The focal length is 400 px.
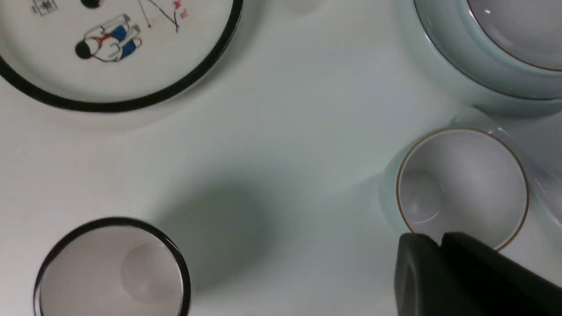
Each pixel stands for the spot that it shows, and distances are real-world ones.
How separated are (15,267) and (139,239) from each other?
0.095 m

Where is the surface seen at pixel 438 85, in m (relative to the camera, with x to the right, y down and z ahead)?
(0.120, -0.059, 0.305)

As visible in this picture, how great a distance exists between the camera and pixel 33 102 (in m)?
0.286

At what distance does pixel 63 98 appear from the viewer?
0.872 feet

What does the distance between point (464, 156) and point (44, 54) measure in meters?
0.304

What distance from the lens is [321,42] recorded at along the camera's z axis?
0.304 meters

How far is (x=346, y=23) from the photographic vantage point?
1.008 feet

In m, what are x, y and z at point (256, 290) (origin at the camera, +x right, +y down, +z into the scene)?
(-0.018, 0.090, 0.278)

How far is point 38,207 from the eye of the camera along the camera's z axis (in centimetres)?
27.7

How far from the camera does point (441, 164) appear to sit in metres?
0.290

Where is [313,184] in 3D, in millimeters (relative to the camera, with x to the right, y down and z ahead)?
(23, 16, 290)

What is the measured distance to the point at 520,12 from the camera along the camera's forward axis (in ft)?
0.935

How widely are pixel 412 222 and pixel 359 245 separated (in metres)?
0.042

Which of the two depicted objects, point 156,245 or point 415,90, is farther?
point 415,90

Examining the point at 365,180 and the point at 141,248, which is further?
the point at 365,180

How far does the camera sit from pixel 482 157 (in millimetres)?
266

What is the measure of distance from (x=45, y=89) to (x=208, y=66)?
0.364 feet

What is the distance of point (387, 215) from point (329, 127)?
0.253 ft

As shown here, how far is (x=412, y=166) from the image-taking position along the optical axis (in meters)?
0.287

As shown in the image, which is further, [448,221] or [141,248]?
[448,221]

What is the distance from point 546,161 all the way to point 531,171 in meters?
0.015
